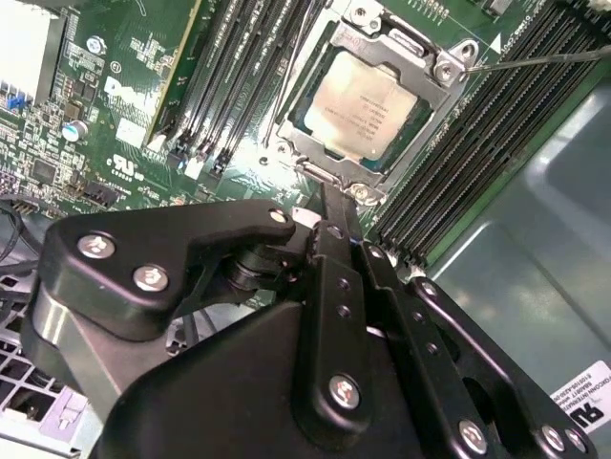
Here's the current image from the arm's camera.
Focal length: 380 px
[INFO] pixel (577, 259) observed depth: 5.9 in
[INFO] depth separation pixel (591, 135) to pixel (27, 382): 1.3 in
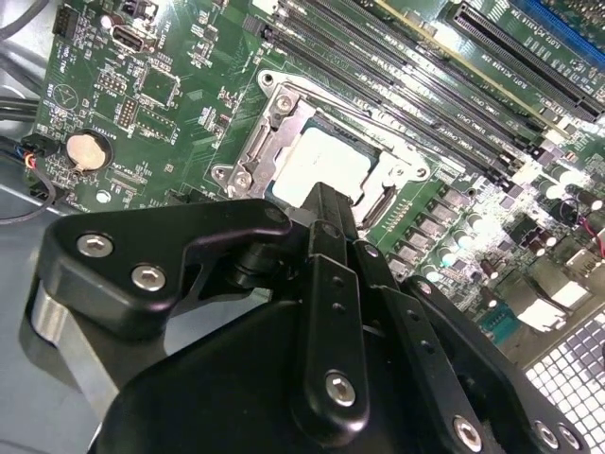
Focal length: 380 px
[INFO] pixel (268, 109) observed depth: 7.3 in
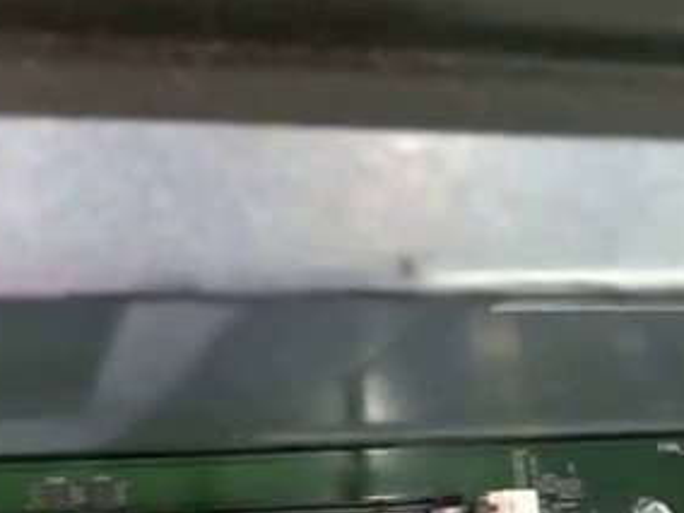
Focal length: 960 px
[INFO] pixel (555, 121) observed depth: 1.6 in
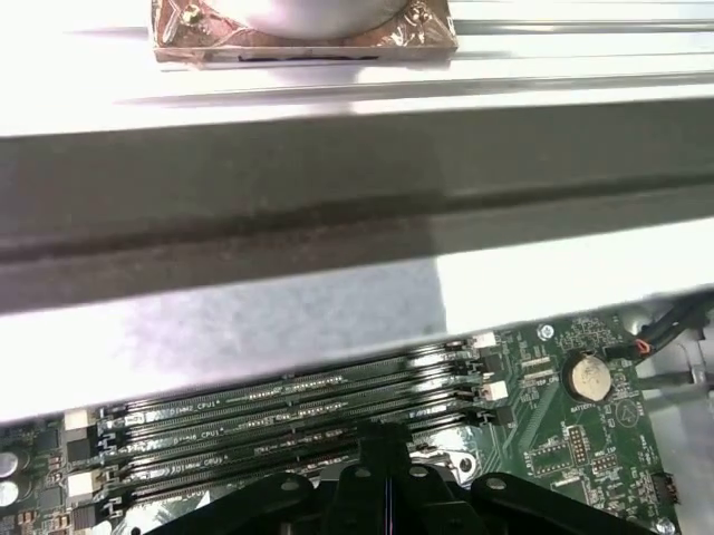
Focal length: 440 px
[INFO] pixel (95, 448) observed depth: 5.7 in
